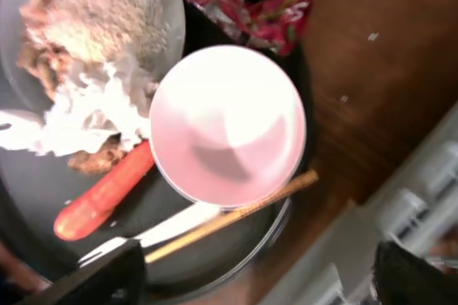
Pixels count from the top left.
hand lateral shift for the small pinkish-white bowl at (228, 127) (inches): 1.1 left
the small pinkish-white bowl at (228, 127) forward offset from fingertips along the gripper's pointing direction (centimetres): 15.6
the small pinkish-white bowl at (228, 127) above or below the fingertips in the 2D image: above
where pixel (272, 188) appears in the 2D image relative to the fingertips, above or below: above
